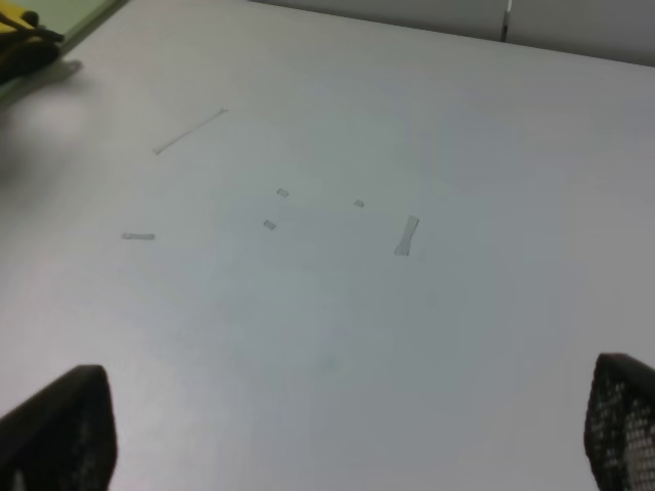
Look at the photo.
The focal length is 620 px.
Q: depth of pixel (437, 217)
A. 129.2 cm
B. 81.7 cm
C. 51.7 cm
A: C.
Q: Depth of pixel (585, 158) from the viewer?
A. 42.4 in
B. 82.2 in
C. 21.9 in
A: C.
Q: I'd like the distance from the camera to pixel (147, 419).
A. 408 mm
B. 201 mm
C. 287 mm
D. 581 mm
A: A.
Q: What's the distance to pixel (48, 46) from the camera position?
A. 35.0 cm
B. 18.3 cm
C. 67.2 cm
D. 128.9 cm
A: C.
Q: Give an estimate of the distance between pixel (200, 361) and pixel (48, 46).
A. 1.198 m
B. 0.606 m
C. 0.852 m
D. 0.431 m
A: D.
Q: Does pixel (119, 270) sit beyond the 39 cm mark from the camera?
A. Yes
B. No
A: A.
